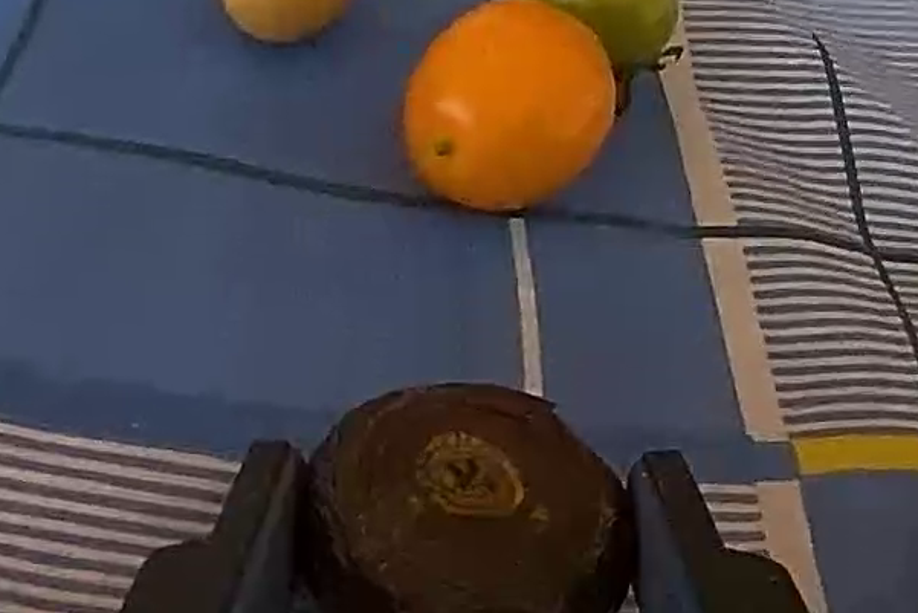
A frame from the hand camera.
- Would you say the tangerine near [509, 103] is narrower than 1.3 cm?
A) Yes
B) No
- B)
- To head to the dark round fruit near [466, 537], should the tangerine move down or up in the image?
A) down
B) up
- A)
